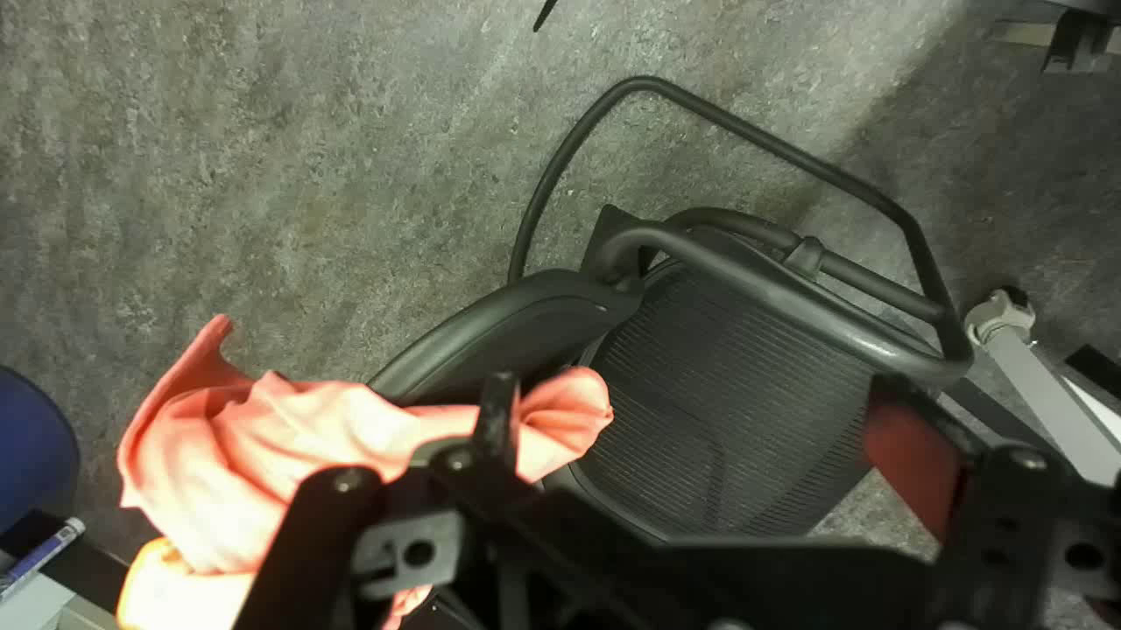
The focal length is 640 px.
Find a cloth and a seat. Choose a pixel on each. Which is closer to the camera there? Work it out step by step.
Cloth: at (231, 434), depth ~ 36.3 cm
Seat: at (737, 357), depth ~ 87.1 cm
Depths: 36.3 < 87.1
Closer to the camera: cloth
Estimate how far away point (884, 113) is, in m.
1.086
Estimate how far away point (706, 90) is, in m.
1.133
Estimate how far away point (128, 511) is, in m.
2.041
